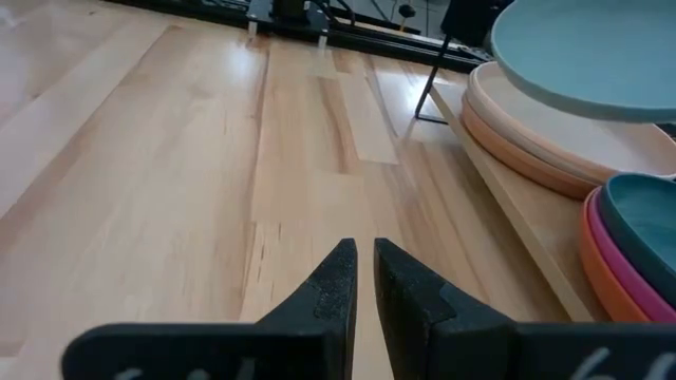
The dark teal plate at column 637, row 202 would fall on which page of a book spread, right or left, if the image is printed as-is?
right

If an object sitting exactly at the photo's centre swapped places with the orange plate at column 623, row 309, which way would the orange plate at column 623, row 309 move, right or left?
left

